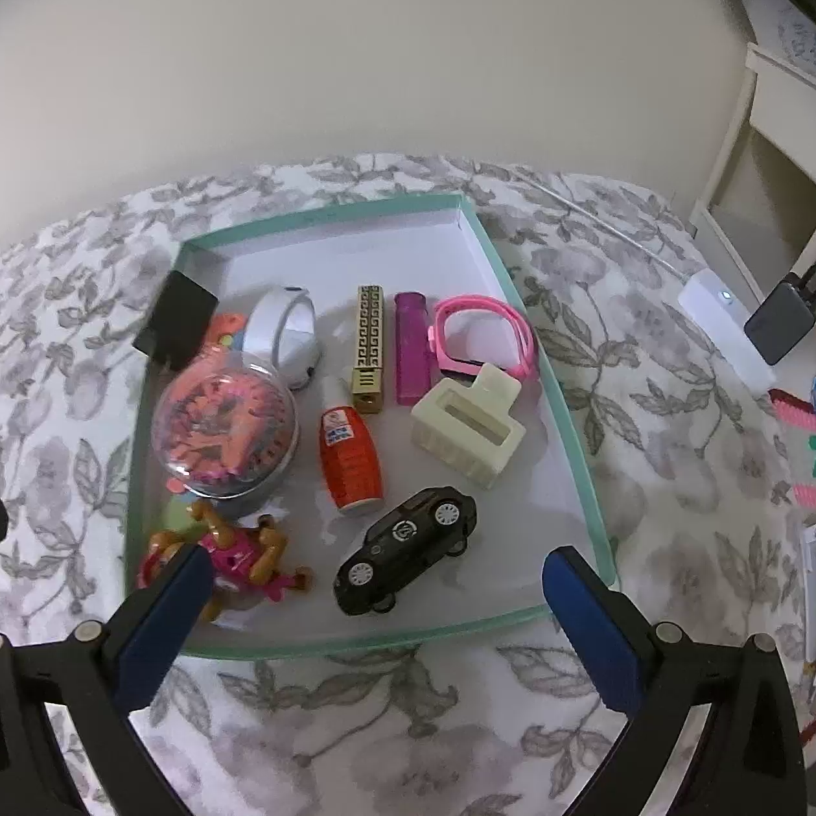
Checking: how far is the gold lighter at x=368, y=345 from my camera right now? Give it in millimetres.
Approximately 217 mm
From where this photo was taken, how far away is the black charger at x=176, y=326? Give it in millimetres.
Approximately 211 mm
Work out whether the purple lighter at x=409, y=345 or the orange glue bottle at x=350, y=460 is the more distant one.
The purple lighter
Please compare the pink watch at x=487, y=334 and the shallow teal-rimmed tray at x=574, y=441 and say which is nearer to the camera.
The shallow teal-rimmed tray
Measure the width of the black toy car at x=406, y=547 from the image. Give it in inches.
Approximately 1.2 in
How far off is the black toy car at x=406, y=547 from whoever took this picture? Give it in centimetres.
Approximately 15.8 cm
